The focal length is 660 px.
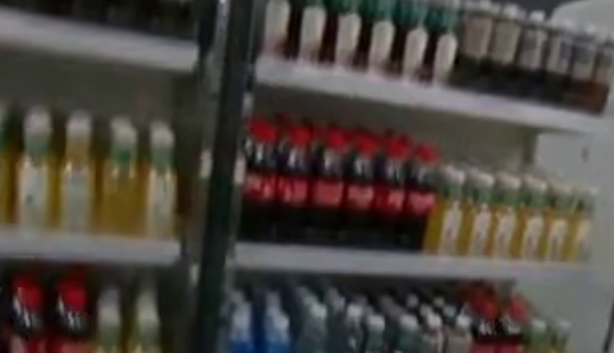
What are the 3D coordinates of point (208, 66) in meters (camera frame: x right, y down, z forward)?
(-0.167, -0.185, 1.180)

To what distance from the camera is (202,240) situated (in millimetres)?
1186

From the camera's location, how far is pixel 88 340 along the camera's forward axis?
1.259m

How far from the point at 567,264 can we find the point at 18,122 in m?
1.228

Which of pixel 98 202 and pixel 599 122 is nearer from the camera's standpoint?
pixel 98 202

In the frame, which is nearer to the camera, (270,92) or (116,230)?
(116,230)

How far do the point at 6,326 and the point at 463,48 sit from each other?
1.059 m

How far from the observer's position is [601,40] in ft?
4.912

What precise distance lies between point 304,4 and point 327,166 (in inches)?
12.42

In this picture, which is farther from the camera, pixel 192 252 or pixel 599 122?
pixel 599 122

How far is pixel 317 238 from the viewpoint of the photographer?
4.518ft

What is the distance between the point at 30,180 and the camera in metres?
1.192

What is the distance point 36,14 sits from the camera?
1188mm

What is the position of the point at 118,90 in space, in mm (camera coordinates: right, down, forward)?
(-406, -181, 1492)

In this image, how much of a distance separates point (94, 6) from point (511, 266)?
101.4 centimetres

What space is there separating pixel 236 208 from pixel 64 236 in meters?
0.308

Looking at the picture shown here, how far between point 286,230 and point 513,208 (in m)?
0.533

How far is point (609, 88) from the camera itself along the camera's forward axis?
153.6cm

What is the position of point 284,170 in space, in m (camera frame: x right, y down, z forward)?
(-0.043, -0.009, 1.333)

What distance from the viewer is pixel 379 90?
1.337 meters

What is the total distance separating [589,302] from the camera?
156.7cm
